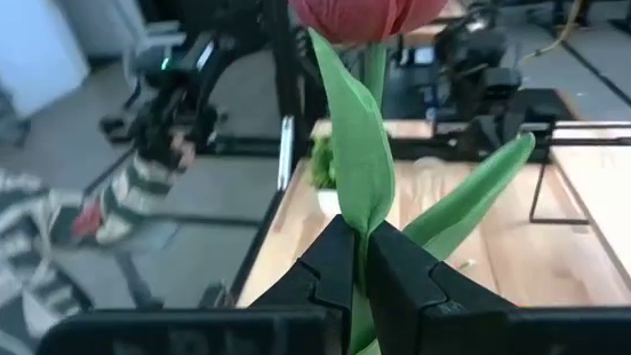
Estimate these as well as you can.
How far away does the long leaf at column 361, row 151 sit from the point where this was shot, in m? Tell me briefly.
The camera is 0.10 m from the long leaf at column 361, row 151.
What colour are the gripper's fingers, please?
Black
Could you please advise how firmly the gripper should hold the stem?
Gently, to avoid crushing it
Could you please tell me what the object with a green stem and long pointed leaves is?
A flower, likely a tulip
